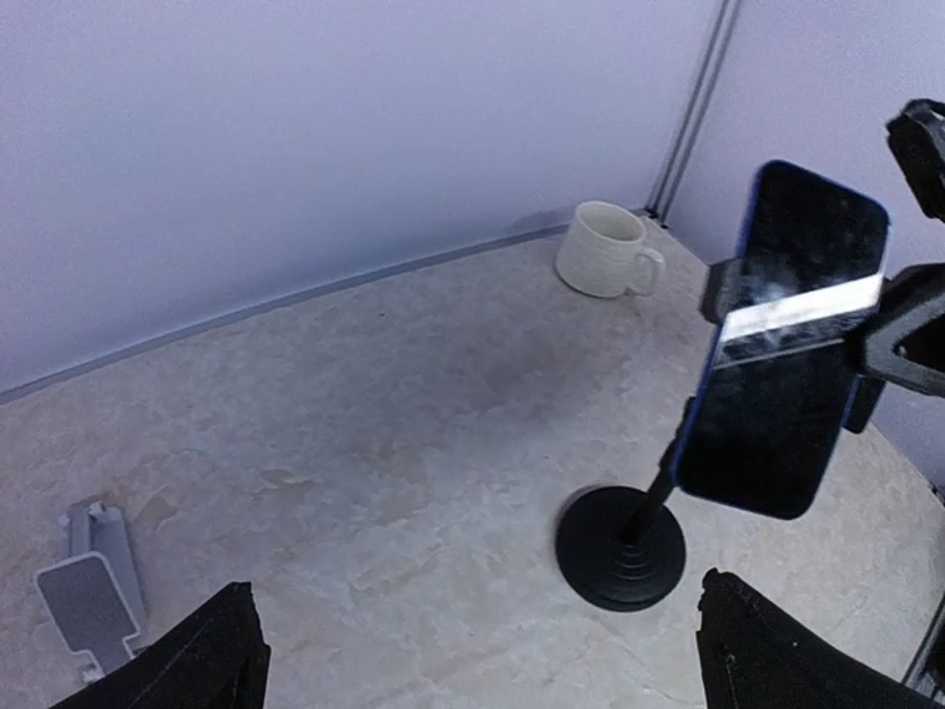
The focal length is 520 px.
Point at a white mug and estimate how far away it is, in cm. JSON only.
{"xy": [607, 250], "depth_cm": 58.8}
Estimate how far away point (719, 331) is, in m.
0.193
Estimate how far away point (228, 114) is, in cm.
40.7
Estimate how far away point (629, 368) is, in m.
0.557
